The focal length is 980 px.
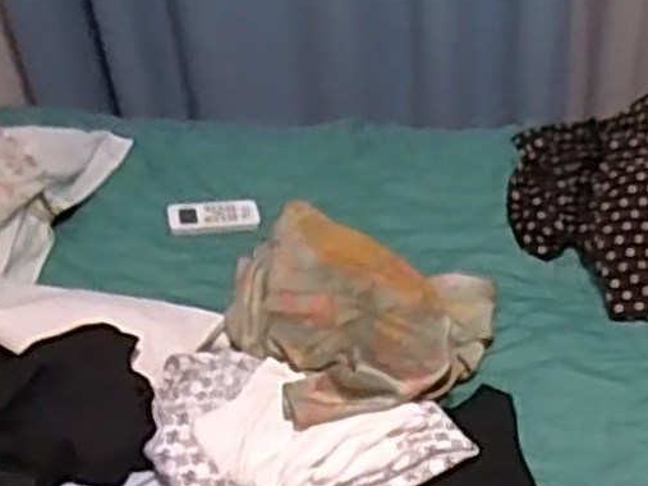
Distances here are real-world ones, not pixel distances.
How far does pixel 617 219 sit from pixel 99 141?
833mm

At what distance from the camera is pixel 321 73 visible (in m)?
2.28

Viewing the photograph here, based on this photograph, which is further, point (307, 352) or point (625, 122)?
point (625, 122)

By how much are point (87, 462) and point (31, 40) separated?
140.1cm

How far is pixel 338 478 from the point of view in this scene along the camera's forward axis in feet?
3.27

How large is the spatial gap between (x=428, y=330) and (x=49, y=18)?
4.546ft

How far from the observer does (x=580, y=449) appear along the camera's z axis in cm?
108.1

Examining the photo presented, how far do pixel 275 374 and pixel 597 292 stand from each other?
16.98 inches

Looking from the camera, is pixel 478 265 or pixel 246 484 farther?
pixel 478 265

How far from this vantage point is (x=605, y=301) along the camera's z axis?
1216mm

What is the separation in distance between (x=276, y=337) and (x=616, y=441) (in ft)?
1.38

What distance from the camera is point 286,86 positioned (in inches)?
92.03

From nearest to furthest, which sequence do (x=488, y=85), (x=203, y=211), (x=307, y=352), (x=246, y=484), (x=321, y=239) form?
(x=246, y=484), (x=307, y=352), (x=321, y=239), (x=203, y=211), (x=488, y=85)

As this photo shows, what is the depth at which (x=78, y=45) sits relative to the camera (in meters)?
2.24

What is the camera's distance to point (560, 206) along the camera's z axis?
1.33 m

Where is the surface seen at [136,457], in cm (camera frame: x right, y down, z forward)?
(-20.6, 23.6, 108.9)

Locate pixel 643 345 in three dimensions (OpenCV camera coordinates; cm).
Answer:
(39.0, 12.6, 116.7)

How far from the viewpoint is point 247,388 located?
113.0cm

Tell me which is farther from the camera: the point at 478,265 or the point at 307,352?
the point at 478,265

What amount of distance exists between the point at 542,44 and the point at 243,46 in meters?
0.69

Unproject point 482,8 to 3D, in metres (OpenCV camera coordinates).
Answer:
(0.332, -0.490, 2.028)

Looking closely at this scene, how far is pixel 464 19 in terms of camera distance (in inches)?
80.82

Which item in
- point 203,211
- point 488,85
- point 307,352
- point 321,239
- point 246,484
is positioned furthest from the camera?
point 488,85
